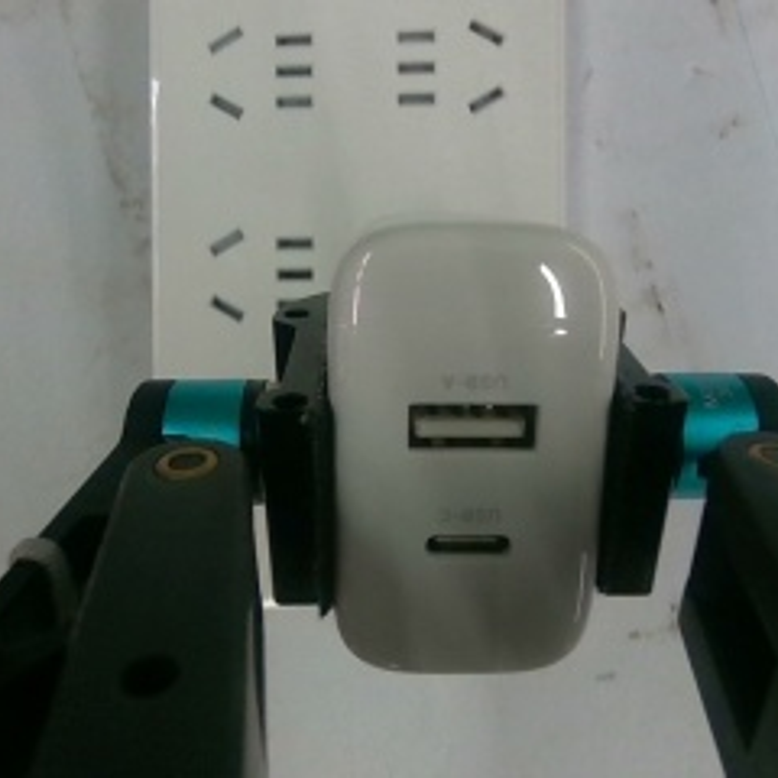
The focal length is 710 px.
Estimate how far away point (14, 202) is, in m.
0.180
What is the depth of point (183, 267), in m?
0.148
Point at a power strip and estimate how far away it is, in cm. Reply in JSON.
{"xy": [358, 115], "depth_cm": 14.5}
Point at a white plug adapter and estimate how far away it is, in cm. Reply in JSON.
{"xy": [474, 312], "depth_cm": 8.7}
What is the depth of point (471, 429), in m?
0.089
